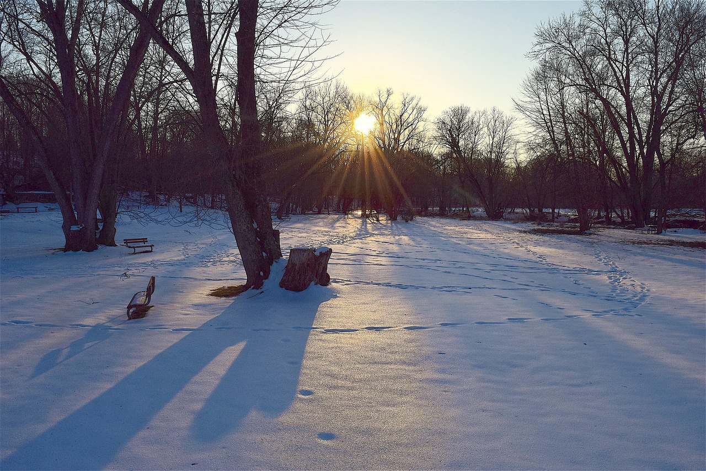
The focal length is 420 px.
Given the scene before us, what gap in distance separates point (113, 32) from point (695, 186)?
90.9 feet

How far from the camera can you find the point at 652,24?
22.3 metres

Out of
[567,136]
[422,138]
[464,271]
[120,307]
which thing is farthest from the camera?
[422,138]

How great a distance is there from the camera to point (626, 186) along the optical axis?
1062 inches

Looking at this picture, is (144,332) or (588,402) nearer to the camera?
(588,402)

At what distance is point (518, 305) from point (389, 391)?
400 cm

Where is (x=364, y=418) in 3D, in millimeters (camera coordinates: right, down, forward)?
(94, 1444, 3307)

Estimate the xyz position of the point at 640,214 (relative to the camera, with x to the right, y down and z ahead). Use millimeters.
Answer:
(17999, -1329, 26203)

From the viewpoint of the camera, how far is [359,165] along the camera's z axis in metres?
42.2

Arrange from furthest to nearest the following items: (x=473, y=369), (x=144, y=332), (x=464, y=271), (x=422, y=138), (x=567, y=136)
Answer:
(x=422, y=138) > (x=567, y=136) > (x=464, y=271) > (x=144, y=332) > (x=473, y=369)

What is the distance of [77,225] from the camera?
43.7ft

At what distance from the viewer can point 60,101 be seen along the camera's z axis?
1306 cm

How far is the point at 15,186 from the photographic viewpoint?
3394 cm

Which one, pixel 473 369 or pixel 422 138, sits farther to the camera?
pixel 422 138

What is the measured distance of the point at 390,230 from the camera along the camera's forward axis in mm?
25141

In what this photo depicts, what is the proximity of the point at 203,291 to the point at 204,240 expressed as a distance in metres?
11.9

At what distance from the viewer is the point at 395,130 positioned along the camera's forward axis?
44531 millimetres

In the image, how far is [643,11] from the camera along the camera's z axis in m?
22.7

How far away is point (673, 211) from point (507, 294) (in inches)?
1797

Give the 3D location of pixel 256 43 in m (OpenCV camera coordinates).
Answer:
(-1.60, -3.18, 6.95)

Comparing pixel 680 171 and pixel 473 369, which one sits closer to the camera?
pixel 473 369

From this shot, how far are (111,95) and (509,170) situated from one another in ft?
166

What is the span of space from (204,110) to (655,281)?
1008cm
